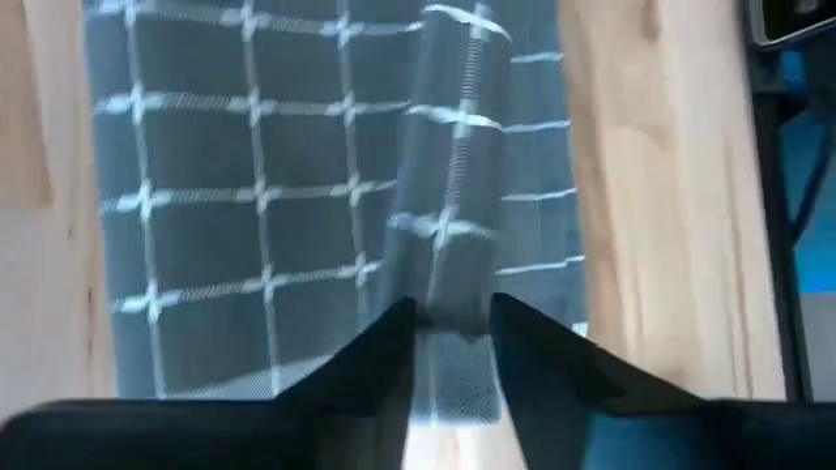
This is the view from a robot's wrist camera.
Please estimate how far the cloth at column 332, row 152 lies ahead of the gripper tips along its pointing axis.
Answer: around 5.2 cm
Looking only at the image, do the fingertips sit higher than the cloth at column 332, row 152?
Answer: no
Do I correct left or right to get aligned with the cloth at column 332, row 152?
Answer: left
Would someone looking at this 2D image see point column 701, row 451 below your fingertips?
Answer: yes
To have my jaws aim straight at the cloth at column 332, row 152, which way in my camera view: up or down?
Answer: up
